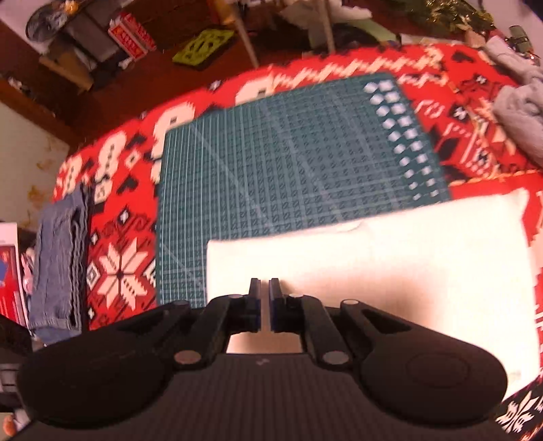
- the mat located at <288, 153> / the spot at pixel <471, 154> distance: 202 millimeters
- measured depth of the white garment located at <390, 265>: 179 millimeters
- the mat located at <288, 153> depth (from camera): 254 millimeters
